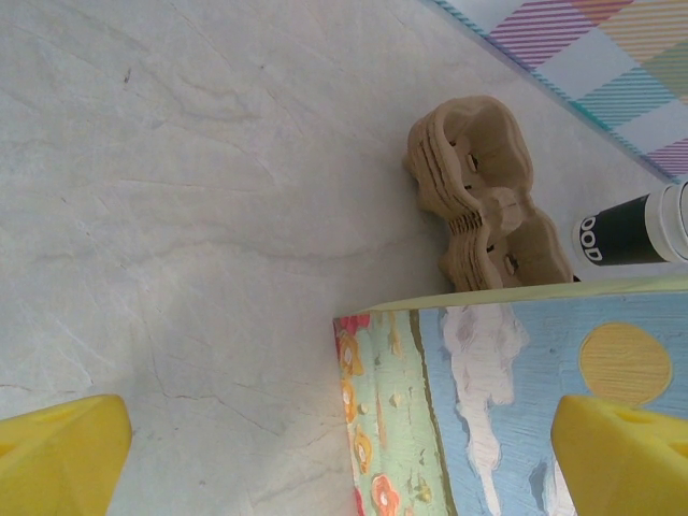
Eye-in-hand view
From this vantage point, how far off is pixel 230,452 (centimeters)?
Roughly 31.1 cm.
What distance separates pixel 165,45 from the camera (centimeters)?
Roughly 34.2 cm.
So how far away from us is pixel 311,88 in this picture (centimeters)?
Roughly 39.9 cm.
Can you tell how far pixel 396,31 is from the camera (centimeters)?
Roughly 46.2 cm.
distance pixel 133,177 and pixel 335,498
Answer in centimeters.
Roughly 29.8 cm.
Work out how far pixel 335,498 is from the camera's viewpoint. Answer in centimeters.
Roughly 34.1 cm.
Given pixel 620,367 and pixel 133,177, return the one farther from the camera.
Pixel 133,177.
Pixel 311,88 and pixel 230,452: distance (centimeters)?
Roughly 32.2 cm.
